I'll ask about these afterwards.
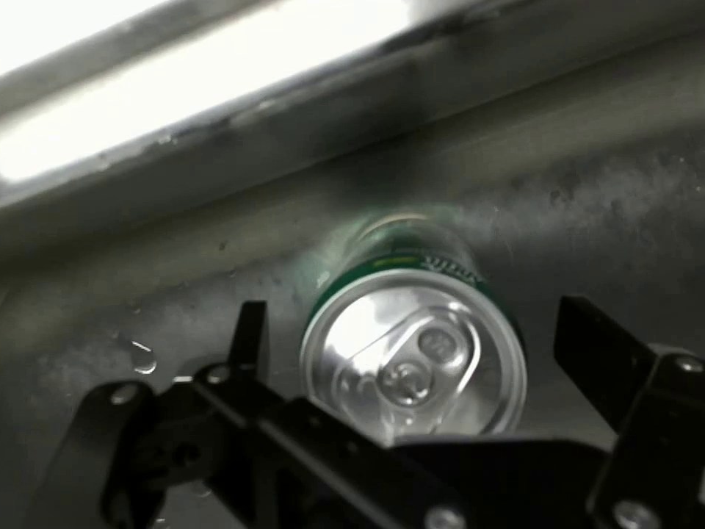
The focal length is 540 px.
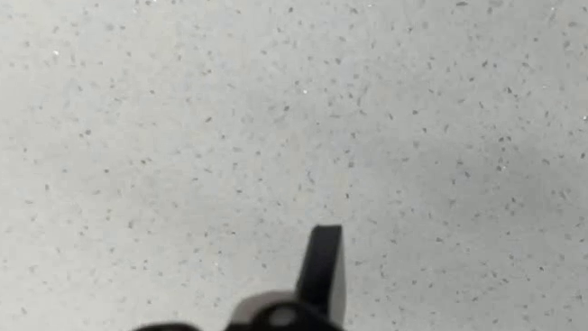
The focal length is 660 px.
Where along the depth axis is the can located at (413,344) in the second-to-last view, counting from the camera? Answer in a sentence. The depth of the can located at (413,344) in the second-to-last view is 13.6 cm.
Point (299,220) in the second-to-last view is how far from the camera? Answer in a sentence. Point (299,220) in the second-to-last view lies at roughly 23.0 cm from the camera.
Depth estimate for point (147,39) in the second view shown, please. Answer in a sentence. The range from the camera to point (147,39) in the second view shown is 33.0 cm.
